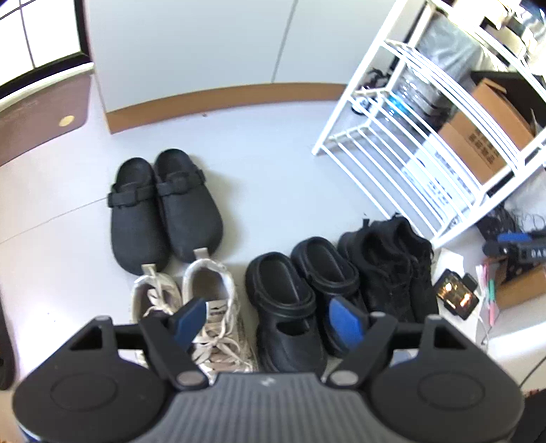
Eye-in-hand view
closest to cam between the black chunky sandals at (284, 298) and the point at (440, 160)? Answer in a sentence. Between the black chunky sandals at (284, 298) and the point at (440, 160), the one that comes first in depth is the black chunky sandals at (284, 298).
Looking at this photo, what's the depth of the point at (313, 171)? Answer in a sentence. The estimated depth of the point at (313, 171) from the camera is 27 inches.
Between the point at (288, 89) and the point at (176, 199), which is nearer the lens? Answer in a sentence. Out of the point at (176, 199) and the point at (288, 89), closest to the camera is the point at (176, 199).
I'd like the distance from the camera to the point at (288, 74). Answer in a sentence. The estimated depth of the point at (288, 74) from the camera is 28 inches.
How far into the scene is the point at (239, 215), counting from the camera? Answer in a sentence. The z-distance from the camera to the point at (239, 215) is 23 inches.
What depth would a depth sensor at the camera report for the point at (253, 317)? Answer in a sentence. Measured from the camera, the point at (253, 317) is 18 inches away.
